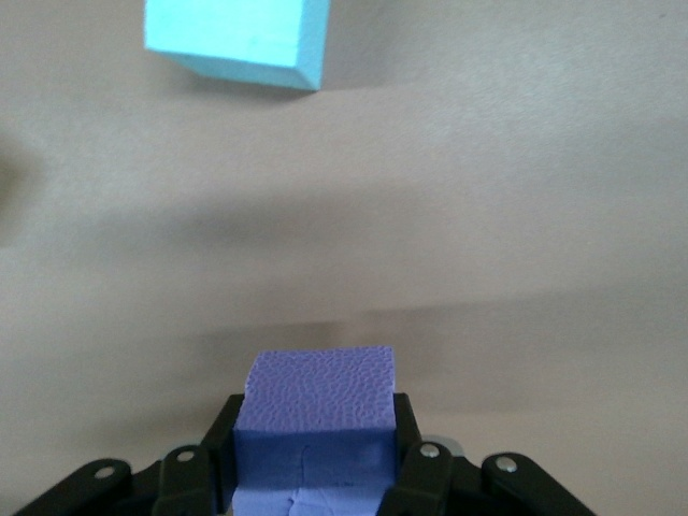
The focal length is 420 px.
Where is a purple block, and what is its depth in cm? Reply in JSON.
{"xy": [316, 424], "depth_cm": 12.6}
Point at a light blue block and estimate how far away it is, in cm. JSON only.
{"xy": [266, 42], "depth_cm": 16.0}
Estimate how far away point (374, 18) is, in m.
0.207
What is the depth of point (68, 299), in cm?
25.9
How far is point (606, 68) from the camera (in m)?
0.204
